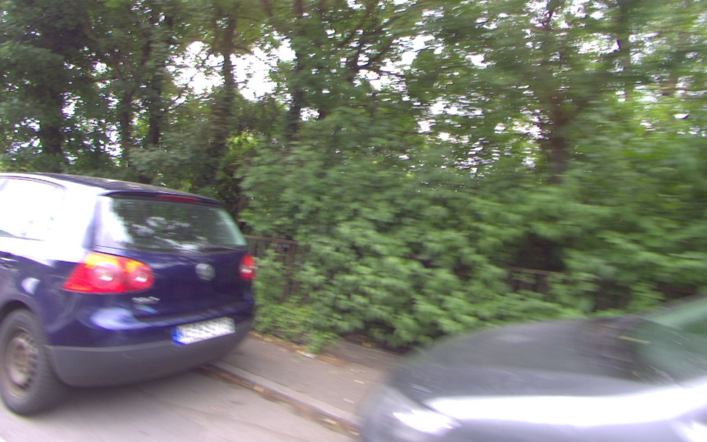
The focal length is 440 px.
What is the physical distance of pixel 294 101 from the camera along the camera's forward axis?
547 cm

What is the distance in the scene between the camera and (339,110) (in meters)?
4.68

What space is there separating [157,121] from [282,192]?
343 cm

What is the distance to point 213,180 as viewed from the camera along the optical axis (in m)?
6.92

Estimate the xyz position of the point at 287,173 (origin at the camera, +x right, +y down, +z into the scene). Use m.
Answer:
(-0.73, -0.49, 4.73)

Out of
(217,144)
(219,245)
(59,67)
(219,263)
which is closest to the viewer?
(219,263)

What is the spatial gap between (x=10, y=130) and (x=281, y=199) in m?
5.97

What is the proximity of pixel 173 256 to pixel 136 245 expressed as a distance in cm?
27

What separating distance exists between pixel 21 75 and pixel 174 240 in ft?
21.3

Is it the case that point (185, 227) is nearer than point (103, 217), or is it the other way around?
point (103, 217)

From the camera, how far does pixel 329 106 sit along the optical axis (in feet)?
17.7

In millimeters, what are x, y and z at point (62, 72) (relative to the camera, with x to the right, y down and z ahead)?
(-4678, -2283, 6922)

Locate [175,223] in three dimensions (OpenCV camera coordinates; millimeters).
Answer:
(-1458, 22, 3544)

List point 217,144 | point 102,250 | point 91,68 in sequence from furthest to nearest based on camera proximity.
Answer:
point 91,68
point 217,144
point 102,250

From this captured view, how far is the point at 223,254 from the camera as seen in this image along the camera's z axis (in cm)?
334

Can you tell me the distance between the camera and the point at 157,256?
2.81 metres

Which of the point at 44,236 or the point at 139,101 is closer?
the point at 44,236

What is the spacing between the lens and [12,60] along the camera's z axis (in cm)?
583

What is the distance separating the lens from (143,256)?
8.99 ft

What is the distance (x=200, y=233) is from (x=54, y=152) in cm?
566

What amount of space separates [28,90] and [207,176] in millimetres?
4077

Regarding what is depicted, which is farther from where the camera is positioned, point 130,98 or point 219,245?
point 130,98

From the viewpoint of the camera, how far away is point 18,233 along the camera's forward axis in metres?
3.15
